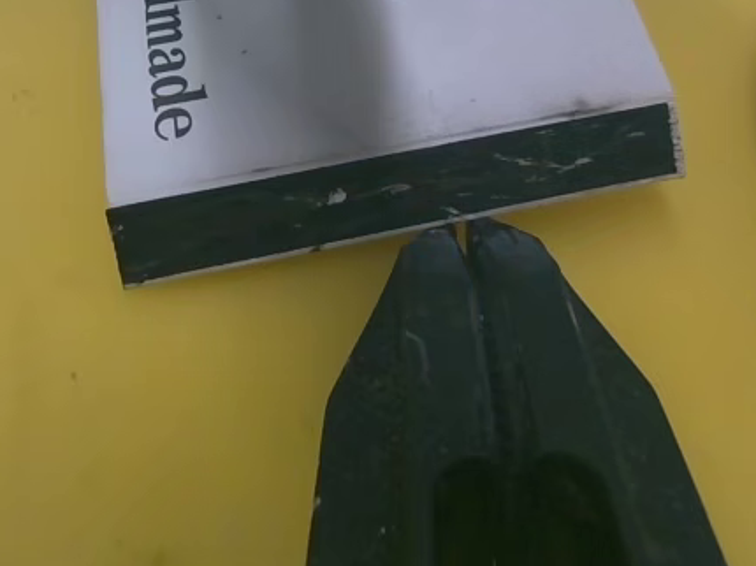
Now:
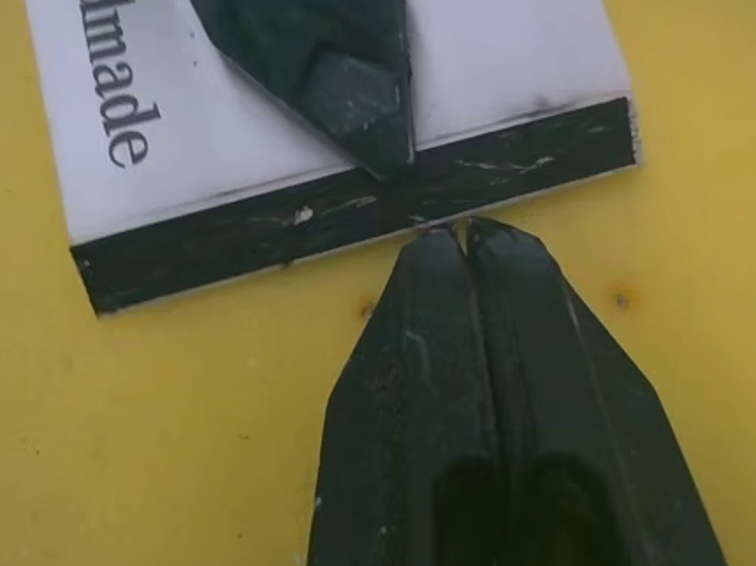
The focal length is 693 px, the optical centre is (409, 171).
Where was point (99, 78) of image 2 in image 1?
moved
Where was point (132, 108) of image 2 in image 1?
moved
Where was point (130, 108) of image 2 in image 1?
moved
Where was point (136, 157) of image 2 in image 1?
moved
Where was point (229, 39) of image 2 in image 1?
moved
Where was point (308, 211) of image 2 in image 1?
moved
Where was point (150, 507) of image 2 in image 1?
out of view
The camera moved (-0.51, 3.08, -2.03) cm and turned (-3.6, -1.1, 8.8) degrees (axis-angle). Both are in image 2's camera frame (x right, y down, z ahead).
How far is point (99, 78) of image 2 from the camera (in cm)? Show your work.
Same point in image 1: it moved, so can't triangulate
Estimated depth ≈ 10.5 cm
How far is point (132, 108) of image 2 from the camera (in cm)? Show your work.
Same point in image 1: it moved, so can't triangulate
Estimated depth ≈ 10.3 cm
